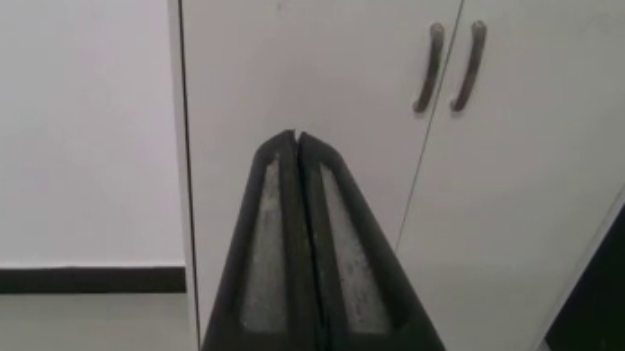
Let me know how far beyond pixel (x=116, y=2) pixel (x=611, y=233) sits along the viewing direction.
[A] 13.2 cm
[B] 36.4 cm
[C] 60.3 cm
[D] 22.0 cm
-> [D]
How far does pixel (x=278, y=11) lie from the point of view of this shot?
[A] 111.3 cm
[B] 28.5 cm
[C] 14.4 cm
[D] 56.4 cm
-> [D]
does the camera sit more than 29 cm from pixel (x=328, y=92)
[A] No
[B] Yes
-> [B]
